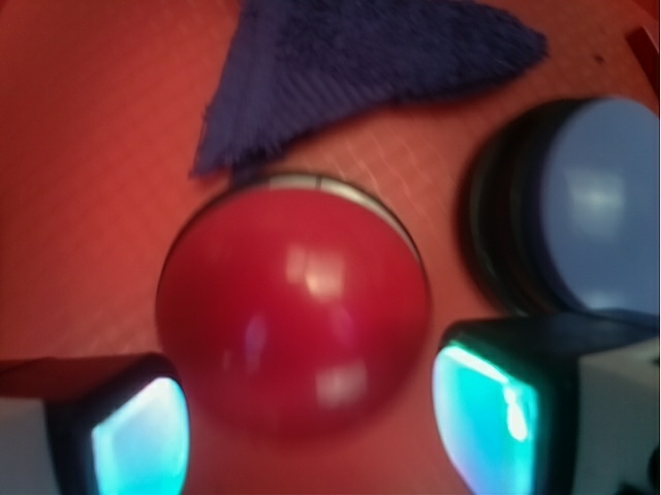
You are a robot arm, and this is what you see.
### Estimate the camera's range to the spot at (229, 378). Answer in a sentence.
As far as I can tell, the spot at (229, 378) is 87 mm from the camera.

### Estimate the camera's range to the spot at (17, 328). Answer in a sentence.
As far as I can tell, the spot at (17, 328) is 113 mm from the camera.

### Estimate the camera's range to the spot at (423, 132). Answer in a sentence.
As far as I can tell, the spot at (423, 132) is 121 mm from the camera.

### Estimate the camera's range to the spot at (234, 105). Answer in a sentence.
As far as I can tell, the spot at (234, 105) is 106 mm from the camera.

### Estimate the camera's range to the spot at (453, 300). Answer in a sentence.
As far as I can tell, the spot at (453, 300) is 121 mm from the camera.

